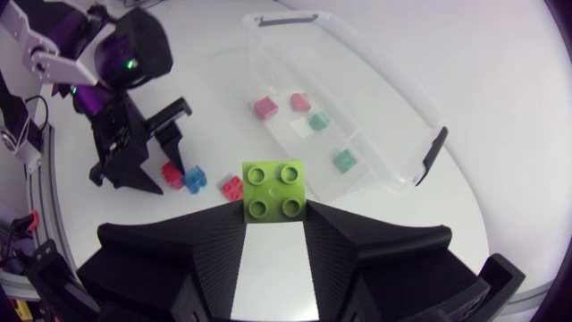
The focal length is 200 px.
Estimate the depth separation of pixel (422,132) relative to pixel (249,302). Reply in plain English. I'd say 36 mm.
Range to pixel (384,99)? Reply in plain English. It's roughly 293 mm from the lens.
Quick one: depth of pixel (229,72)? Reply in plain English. Estimated at 414 mm.
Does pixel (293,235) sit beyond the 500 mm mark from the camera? No
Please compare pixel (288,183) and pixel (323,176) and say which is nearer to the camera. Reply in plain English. Pixel (288,183), I think.
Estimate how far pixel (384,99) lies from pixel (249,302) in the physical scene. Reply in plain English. ~366 mm
